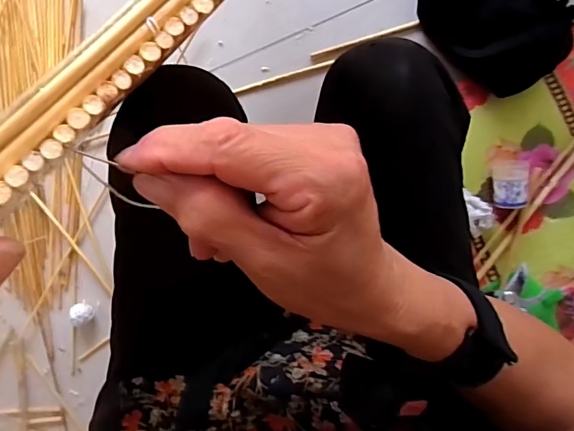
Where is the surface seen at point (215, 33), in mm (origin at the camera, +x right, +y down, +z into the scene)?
(-122, -314, 765)

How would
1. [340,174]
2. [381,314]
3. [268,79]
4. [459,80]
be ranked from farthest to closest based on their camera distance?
[268,79] → [459,80] → [381,314] → [340,174]

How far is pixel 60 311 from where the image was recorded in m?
0.821

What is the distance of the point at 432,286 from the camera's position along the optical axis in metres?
0.242

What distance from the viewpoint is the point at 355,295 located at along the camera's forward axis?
0.651 ft

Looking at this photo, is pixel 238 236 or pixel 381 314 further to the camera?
pixel 381 314

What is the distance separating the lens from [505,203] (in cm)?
74.3

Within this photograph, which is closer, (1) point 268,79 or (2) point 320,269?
(2) point 320,269

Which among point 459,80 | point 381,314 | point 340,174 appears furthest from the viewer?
point 459,80

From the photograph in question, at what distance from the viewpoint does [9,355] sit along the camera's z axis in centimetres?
82.0

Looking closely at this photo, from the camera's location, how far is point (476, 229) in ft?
2.519

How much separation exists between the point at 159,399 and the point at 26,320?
21.16 inches

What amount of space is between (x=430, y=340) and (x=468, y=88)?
58.6cm

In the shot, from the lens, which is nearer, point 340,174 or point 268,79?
point 340,174

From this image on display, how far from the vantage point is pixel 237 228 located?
175 mm

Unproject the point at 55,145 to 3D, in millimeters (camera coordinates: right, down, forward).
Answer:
(-79, -25, 157)

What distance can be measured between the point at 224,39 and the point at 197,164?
0.681m

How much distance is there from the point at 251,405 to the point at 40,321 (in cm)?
61.3

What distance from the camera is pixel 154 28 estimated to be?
171 millimetres

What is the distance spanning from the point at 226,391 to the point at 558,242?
700 mm

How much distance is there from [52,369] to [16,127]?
0.794 metres

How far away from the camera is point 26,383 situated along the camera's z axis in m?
0.819

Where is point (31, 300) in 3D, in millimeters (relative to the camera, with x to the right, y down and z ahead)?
(-438, 140, 814)
